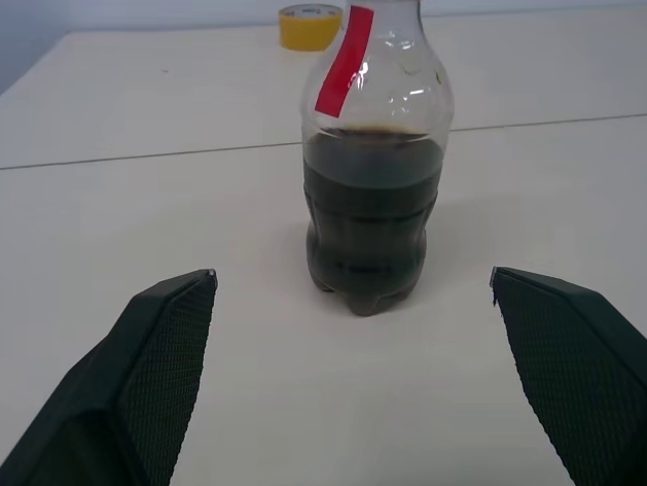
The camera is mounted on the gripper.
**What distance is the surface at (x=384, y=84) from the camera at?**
About 156mm.

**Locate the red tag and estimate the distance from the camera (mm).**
(x=346, y=62), 155mm

